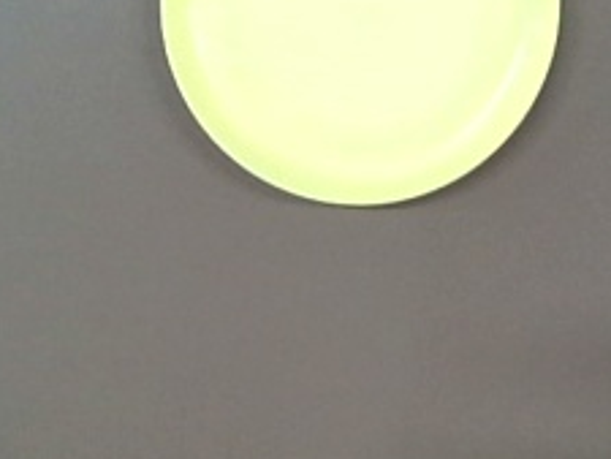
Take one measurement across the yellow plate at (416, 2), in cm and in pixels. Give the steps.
Real size ≈ 18.4 cm
Edges: (161, 2), (558, 2)
Apparent size = 558 − 161 = 397 px
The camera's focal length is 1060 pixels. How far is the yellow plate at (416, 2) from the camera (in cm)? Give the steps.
Distance = focal length × real size ÷ apparent size = 1060 × 18.4 ÷ 397 = 49.1 cm
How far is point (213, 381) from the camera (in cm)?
53.1
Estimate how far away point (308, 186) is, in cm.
50.6
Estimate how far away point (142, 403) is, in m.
0.53
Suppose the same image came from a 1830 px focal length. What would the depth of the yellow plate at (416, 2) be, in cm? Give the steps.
Distance = focal length × real size ÷ apparent size = 1830 × 18.4 ÷ 397 = 84.8 cm
